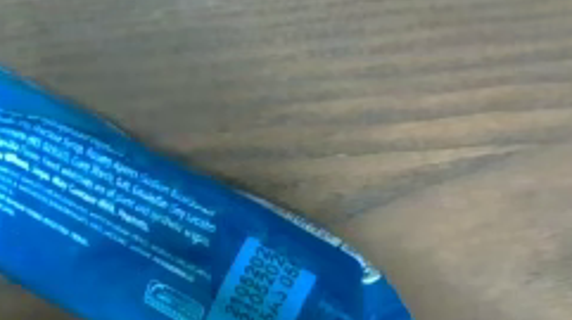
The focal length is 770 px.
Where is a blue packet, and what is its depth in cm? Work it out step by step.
Location: (198, 271)
Endpoints: (14, 280), (97, 118)
Size in pixels = sqrt((97 - 14)^2 + (280 - 118)^2) = 182 px
Real size: about 4.3 cm
Depth = focal length * real size / size in pixels = 770 * 4.3 / 182 = 18.2 cm
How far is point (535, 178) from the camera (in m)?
0.22
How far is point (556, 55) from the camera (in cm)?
23.5
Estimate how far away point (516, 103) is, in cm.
22.8
